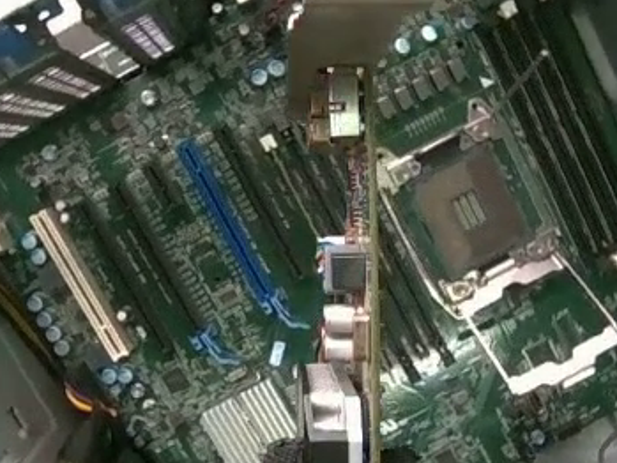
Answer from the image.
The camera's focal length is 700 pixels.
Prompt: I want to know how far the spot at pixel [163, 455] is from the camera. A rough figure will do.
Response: Roughly 38cm from the viewpoint.

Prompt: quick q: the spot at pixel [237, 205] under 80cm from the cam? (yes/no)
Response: yes

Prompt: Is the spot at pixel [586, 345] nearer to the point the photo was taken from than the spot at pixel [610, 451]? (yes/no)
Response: yes

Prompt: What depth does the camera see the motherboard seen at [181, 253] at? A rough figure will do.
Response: Looks like 37cm.

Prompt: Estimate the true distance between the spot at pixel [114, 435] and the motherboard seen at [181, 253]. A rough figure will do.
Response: About 10cm apart.

